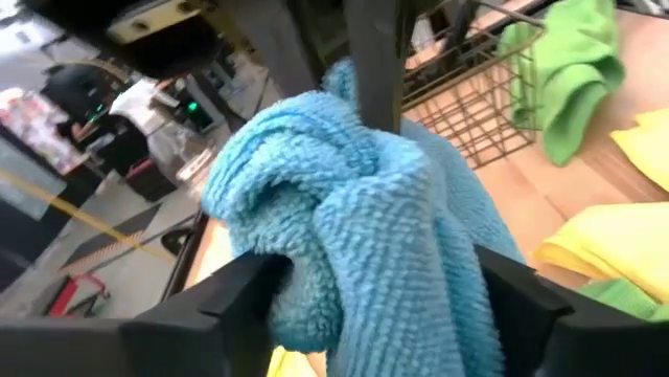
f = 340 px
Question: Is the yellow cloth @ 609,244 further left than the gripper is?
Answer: No

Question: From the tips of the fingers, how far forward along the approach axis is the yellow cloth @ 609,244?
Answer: 10.4 cm

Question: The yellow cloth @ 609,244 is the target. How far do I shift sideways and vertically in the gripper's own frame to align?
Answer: Right 17.3 cm, down 5.5 cm

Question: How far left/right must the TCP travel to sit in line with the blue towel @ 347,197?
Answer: Left 0.8 cm

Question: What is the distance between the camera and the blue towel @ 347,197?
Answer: 7.2 cm

